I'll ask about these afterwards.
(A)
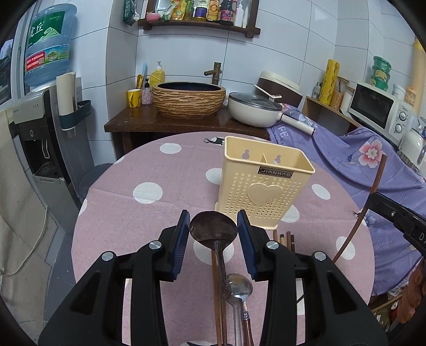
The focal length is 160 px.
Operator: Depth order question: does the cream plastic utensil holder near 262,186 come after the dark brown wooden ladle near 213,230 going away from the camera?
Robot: yes
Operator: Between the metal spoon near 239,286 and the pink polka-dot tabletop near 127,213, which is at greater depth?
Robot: the pink polka-dot tabletop
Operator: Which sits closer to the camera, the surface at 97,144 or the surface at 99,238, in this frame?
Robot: the surface at 99,238
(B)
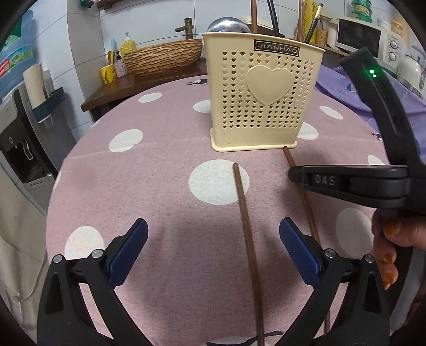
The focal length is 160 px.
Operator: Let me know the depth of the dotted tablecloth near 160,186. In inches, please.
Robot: approximately 7.5 inches
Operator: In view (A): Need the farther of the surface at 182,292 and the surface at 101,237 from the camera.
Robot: the surface at 101,237
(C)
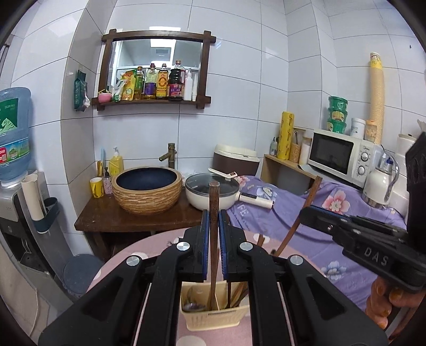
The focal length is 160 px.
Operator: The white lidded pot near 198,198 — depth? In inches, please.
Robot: approximately 30.1 inches
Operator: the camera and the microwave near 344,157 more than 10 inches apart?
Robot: yes
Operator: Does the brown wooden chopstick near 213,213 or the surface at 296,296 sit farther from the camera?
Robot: the brown wooden chopstick near 213,213
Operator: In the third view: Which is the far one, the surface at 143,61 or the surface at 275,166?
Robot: the surface at 275,166
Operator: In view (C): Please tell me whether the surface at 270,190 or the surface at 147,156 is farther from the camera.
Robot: the surface at 147,156
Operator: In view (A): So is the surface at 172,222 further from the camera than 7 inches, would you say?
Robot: yes
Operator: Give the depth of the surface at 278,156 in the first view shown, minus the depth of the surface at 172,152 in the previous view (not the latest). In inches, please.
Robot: 1.8 inches
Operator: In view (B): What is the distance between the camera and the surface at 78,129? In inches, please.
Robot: approximately 24.3 inches
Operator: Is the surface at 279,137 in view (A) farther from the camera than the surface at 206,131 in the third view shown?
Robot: no
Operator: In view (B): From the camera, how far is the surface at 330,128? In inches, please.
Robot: approximately 10.8 inches
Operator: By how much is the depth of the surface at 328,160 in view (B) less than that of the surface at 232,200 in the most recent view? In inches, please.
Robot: 23.0 inches
